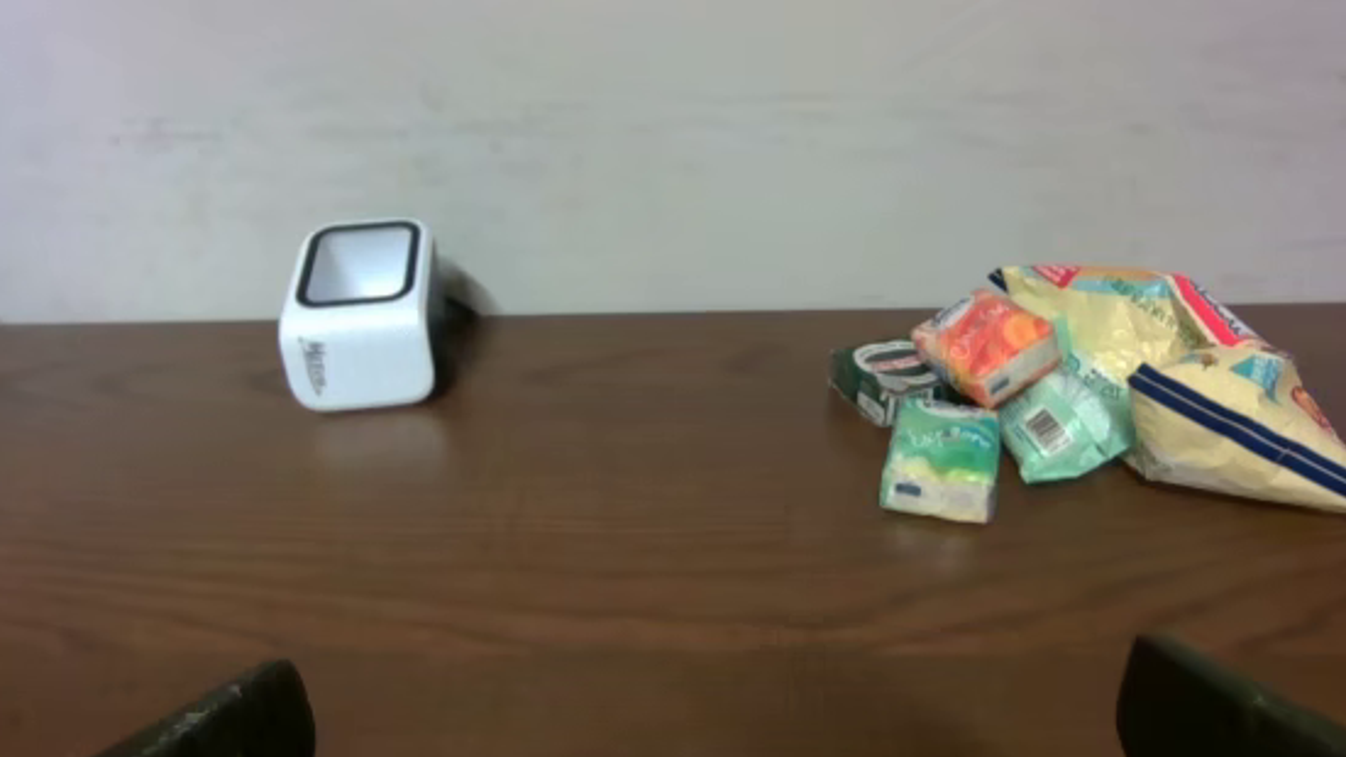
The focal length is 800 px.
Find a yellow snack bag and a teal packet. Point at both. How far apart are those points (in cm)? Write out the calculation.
Yellow snack bag: at (1234, 433), depth: about 37.4 cm
Teal packet: at (941, 460), depth: about 38.3 cm
Difference across the image: about 13.8 cm
Depth difference = 38.3 - 37.4 = 0.9 cm
Distance = sqrt(difference across the image^2 + depth difference^2) = sqrt(13.8^2 + 0.9^2) = 13.8 cm
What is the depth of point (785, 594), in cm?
34.6
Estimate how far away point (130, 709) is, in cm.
30.5
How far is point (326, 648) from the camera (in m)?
0.328
